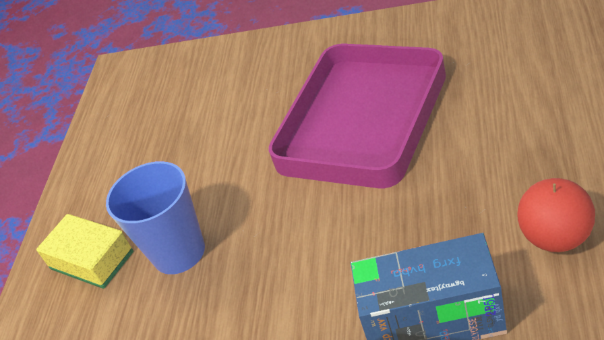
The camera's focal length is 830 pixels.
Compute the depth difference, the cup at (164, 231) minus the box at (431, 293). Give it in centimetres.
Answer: Roughly 13 cm.
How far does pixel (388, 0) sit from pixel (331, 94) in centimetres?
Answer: Roughly 141 cm.
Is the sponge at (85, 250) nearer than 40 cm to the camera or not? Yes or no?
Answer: No.
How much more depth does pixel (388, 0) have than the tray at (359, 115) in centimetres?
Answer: Roughly 138 cm.
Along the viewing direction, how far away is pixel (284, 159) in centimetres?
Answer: Roughly 97 cm.
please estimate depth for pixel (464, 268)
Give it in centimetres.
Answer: Roughly 74 cm.
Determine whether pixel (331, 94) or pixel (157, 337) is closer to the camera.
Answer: Pixel (157, 337).
